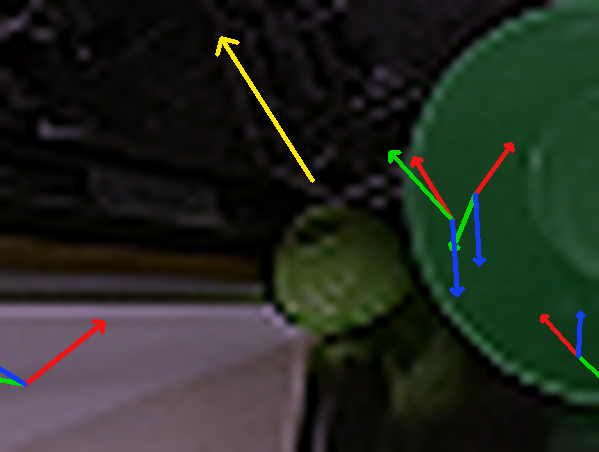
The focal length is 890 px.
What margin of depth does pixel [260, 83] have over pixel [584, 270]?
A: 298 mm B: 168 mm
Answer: B: 168 mm
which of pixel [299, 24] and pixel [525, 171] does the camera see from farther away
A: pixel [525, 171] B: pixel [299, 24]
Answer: B: pixel [299, 24]
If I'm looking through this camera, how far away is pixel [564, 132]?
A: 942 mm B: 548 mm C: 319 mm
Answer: B: 548 mm
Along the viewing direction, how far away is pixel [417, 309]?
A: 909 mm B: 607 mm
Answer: B: 607 mm
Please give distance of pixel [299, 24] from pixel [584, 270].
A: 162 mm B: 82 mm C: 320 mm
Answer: C: 320 mm
